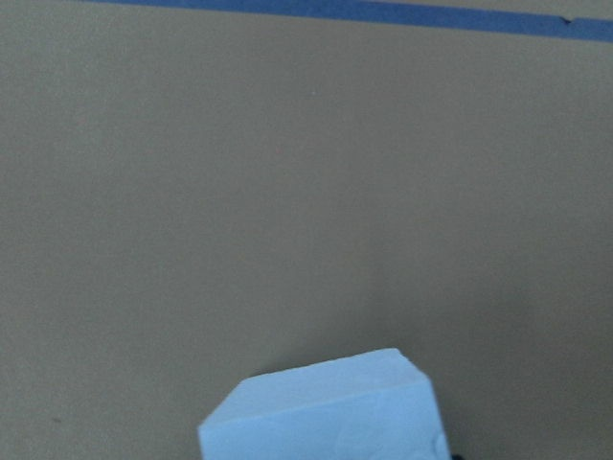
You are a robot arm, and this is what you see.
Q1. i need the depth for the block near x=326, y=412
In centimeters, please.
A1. 11.4

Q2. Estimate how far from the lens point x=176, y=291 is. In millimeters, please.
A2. 187

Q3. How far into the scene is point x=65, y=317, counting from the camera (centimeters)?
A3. 18.9

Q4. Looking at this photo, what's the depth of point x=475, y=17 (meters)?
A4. 0.192

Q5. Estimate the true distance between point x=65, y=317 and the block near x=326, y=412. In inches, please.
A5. 5.2

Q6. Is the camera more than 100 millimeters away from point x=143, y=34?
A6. Yes

